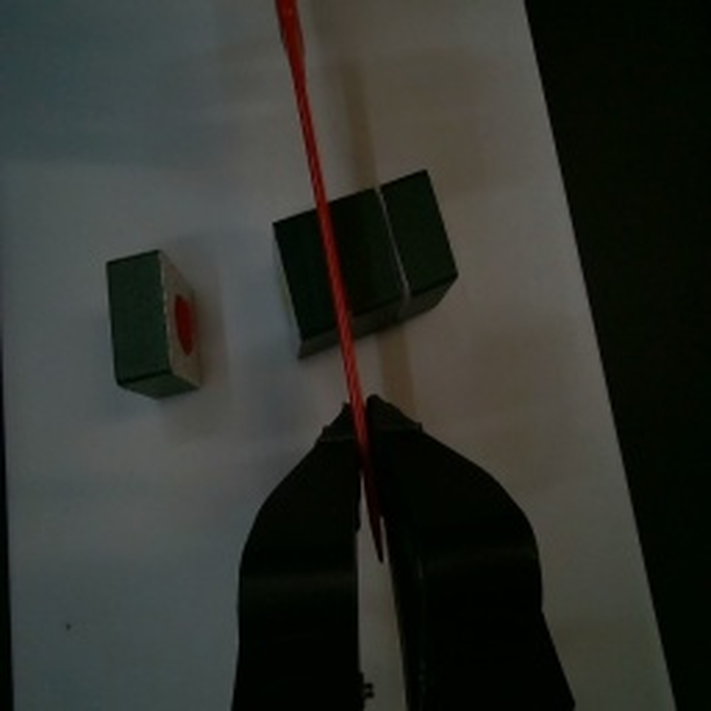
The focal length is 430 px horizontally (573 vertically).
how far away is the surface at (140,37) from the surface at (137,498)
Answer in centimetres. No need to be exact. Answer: Roughly 17 cm.
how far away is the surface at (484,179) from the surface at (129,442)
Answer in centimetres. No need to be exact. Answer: Roughly 18 cm.
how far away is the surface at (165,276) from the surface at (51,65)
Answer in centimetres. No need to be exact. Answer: Roughly 13 cm.
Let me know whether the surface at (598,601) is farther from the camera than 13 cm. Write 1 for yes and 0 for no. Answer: 1
